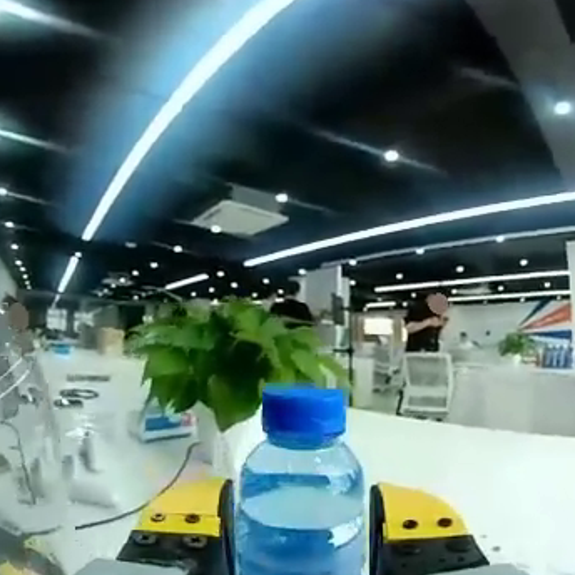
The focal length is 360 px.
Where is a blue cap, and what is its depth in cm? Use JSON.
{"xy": [301, 415], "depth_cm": 14.7}
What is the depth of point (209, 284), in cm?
515.7
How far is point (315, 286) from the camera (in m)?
4.968
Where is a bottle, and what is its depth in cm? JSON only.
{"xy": [301, 544], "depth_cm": 13.0}
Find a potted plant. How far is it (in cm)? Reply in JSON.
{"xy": [213, 356], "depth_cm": 55.3}
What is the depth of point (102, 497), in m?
0.392
